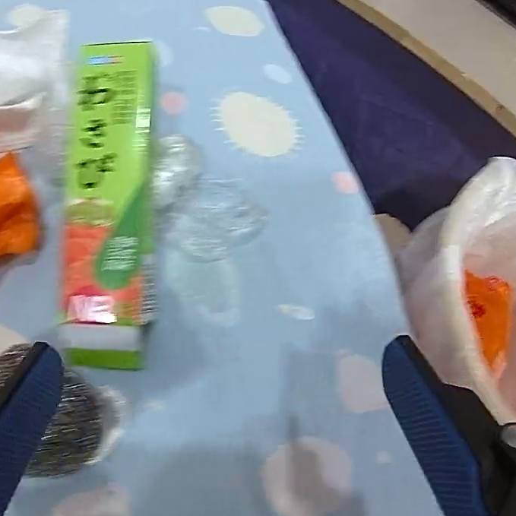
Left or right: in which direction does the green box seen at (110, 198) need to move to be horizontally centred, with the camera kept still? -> Right.
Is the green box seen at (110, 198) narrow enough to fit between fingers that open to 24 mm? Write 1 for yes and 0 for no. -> 0
